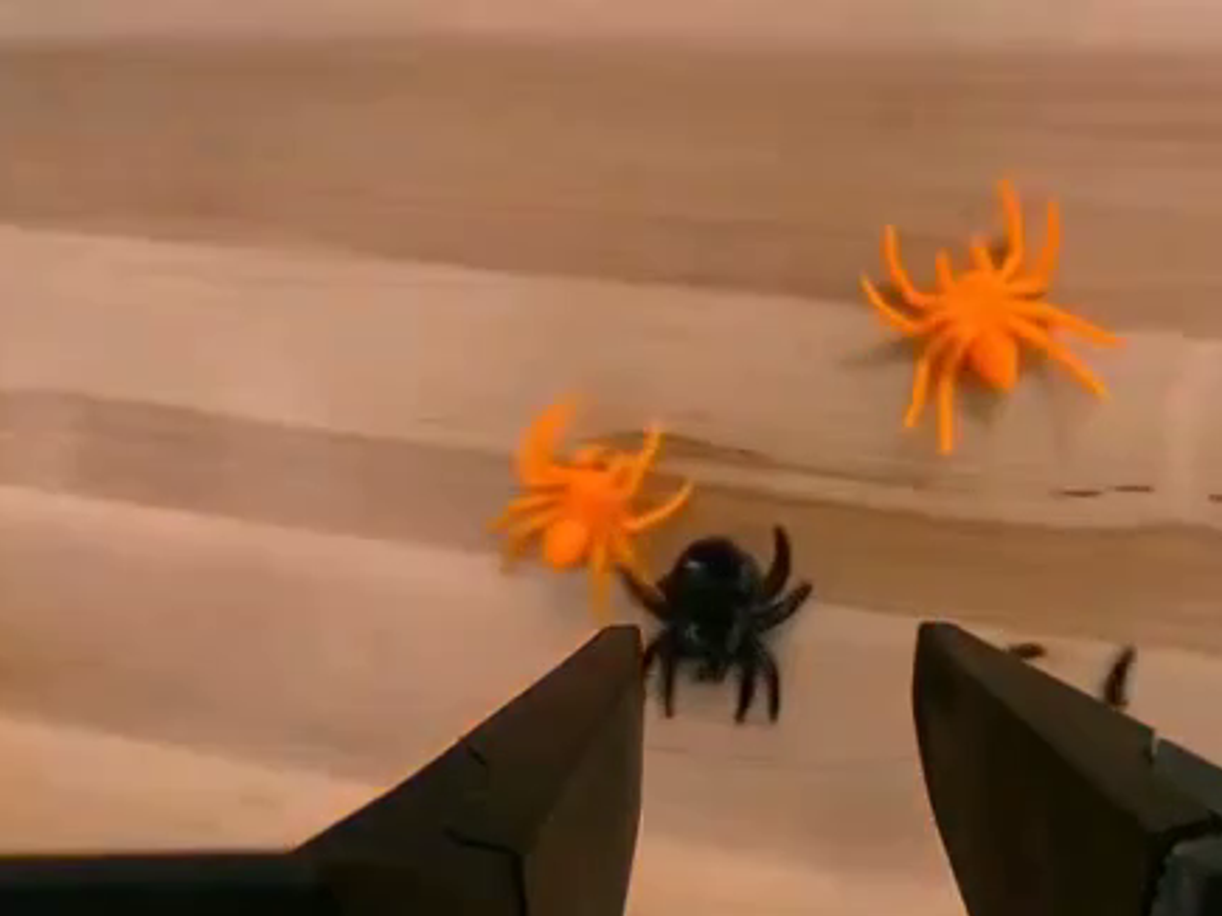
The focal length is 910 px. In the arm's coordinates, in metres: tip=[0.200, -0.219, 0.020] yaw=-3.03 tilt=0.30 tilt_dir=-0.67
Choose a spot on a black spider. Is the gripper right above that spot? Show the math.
Black spider: pixel (717, 602)
Going straight down, the gripper lands at: (815, 605)
Offset right in the picture ≈ -0.014 m
Offset up in the picture ≈ 0.000 m
Picture right, in the arm's axes = (cos(yaw), sin(yaw)) = (cos(-3.03), sin(-3.03)) = (-0.994, -0.111)
Picture up, in the arm's axes = (-sin(yaw), cos(yaw)) = (0.111, -0.994)
Move = offset right × picture right + offset up × picture up = -0.014 × (-0.994, -0.111) + 0.000 × (0.111, -0.994) = (0.014, 0.002) m
New position = tip + move = (0.200, -0.219) + (0.014, 0.002) = (0.214, -0.217) m
Distance to move = √(0.014² + 0.002²) = 0.014 m
Lined up (within 0.02 m)? 0.014 < 0.02, so yes
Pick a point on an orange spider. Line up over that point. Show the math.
Orange spider: pixel (571, 507)
Going straight down, the gripper lands at: (815, 605)
Offset right in the picture ≈ -0.036 m
Offset up in the picture ≈ 0.014 m
Picture right, in the arm's axes = (cos(yaw), sin(yaw)) = (cos(-3.03), sin(-3.03)) = (-0.994, -0.111)
Picture up, in the arm's axes = (-sin(yaw), cos(yaw)) = (0.111, -0.994)
Move = offset right × picture right + offset up × picture up = -0.036 × (-0.994, -0.111) + 0.014 × (0.111, -0.994) = (0.037, -0.010) m
New position = tip + move = (0.200, -0.219) + (0.037, -0.010) = (0.237, -0.229) m
Distance to move = √(0.037² + (-0.010)²) = 0.038 m
Lined up before the move (within 0.02 m)? 0.038 ≥ 0.02, so no
